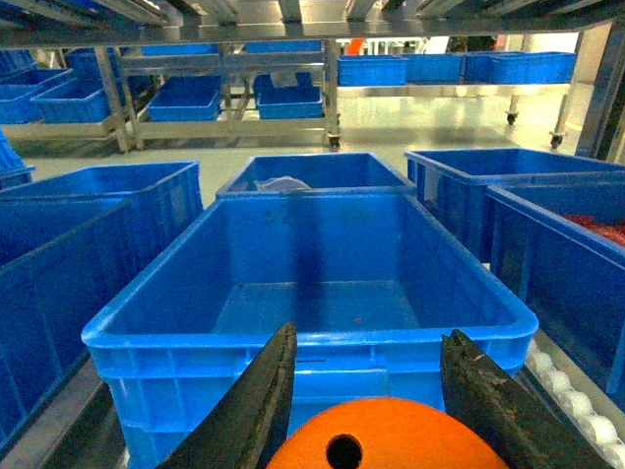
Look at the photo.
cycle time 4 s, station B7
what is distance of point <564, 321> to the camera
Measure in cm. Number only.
51.7
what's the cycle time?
The cycle time is 4 s.
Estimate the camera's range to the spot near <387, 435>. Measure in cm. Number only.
6.4
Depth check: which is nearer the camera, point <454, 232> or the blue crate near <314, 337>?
blue crate near <314, 337>
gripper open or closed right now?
It's open, with a clear gap between the two dark fingers.
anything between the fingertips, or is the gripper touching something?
Nothing is visible between the fingertips, and I can't see them clearly touching anything.
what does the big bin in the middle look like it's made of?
It looks like smooth, hard plastic.
